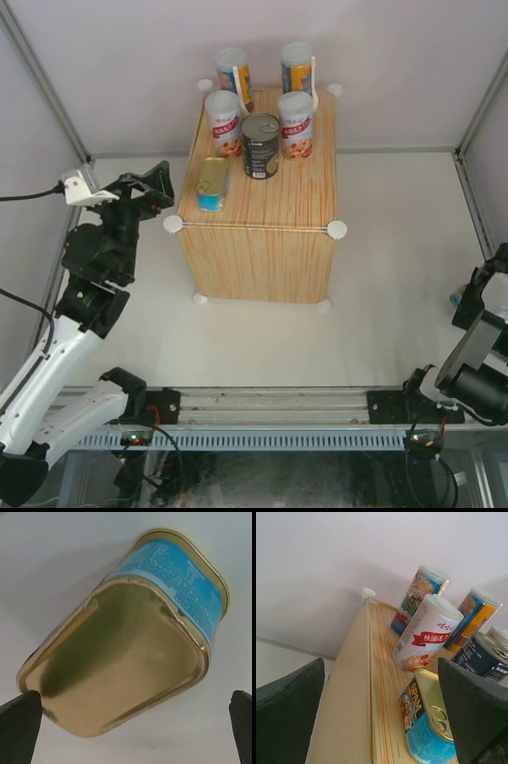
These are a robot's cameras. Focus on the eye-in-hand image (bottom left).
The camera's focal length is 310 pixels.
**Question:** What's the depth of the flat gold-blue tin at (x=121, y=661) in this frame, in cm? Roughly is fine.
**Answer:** about 12 cm

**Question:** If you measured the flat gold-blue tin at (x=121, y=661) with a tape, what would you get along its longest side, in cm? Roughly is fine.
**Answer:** about 11 cm

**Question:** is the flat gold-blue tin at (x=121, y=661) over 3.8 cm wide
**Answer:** yes

